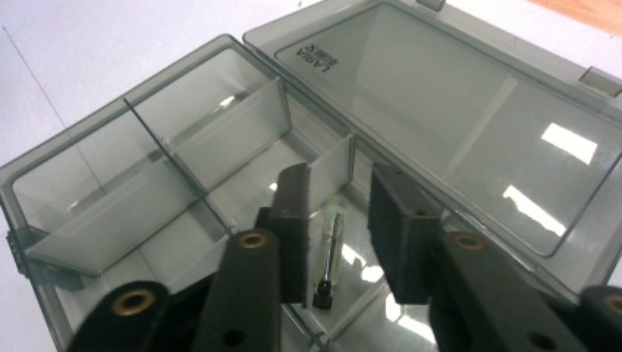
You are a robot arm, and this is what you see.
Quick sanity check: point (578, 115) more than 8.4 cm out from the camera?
Yes.

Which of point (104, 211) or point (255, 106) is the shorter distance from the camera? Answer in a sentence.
Point (104, 211) is closer.

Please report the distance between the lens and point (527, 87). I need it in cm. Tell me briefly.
19.0 cm or so.

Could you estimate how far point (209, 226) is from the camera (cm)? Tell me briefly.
Depth: 16.2 cm.

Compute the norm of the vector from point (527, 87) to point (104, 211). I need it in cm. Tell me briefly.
~23.3 cm

